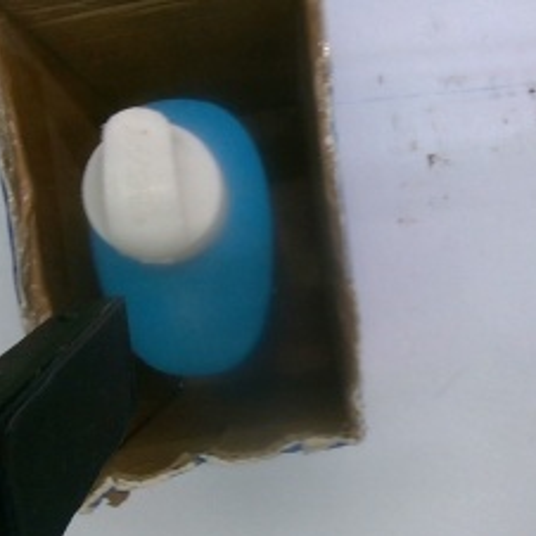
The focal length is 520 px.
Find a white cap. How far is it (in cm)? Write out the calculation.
Position in the image: (152, 181)
Edges: (157, 112), (157, 262)
Span in the image = 262 − 112 = 150 px
True span ≈ 3.4 cm
Distance from the camera = focal length × true span / span in the image = 520 × 3.4 / 150 = 11.8 cm
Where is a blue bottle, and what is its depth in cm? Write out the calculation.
Position in the image: (198, 264)
Edges: (93, 255), (270, 222)
Span in the image = √((270 − 93)² + (255 − 222)²) = 180 px
True span ≈ 5.3 cm
Distance from the camera = focal length × true span / span in the image = 520 × 5.3 / 180 = 15.3 cm
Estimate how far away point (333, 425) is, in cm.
16.7
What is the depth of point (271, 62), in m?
0.23
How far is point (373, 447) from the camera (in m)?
0.32
